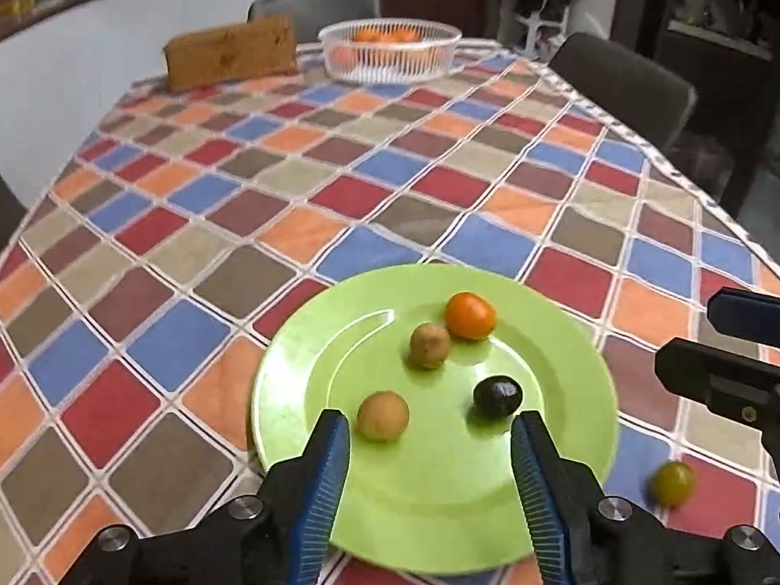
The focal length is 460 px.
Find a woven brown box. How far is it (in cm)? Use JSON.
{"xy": [230, 51], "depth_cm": 69.0}
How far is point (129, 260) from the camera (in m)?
0.364
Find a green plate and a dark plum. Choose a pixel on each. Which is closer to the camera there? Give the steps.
Green plate: at (435, 500), depth ≈ 23.1 cm
Dark plum: at (498, 396), depth ≈ 25.9 cm
Depths: 23.1 < 25.9
Closer to the camera: green plate
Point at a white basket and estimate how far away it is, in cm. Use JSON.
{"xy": [390, 51], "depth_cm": 69.2}
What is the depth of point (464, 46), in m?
0.948
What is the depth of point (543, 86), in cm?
76.3
